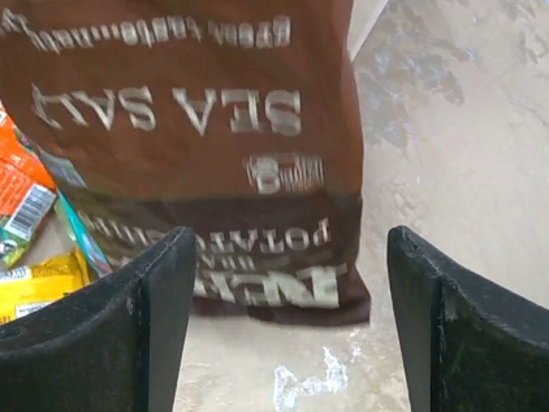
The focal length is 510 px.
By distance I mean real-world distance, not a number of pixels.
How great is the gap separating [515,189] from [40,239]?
0.407 metres

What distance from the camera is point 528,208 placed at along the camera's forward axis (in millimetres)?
466

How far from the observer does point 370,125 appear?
1.497ft

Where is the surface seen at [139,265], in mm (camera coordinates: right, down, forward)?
(-29, 13, 113)

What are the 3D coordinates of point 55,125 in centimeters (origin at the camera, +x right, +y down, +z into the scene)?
(-9.3, -3.4, 21.8)

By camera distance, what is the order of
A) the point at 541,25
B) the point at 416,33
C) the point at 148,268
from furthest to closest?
the point at 541,25, the point at 416,33, the point at 148,268

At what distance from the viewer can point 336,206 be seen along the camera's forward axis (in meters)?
0.237

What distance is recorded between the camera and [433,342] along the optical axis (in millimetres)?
102

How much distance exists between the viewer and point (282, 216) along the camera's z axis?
24.5 centimetres

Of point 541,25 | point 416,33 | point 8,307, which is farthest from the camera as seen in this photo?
point 541,25

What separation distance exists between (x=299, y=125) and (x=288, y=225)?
0.225 ft

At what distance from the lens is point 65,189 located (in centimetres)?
25.3

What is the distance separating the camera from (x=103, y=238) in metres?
0.279

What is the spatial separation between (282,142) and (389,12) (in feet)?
1.182

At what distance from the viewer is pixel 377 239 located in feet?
1.392

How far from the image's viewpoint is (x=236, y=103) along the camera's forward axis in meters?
0.191

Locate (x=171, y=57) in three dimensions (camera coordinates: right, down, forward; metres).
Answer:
(-0.037, -0.053, 0.181)

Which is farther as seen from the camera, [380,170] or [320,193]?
[380,170]

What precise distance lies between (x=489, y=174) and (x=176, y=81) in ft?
1.205

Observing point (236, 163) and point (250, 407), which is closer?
point (236, 163)

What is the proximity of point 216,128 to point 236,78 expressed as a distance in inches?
1.04

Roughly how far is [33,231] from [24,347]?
0.314 m

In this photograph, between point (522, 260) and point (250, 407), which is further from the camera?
point (522, 260)
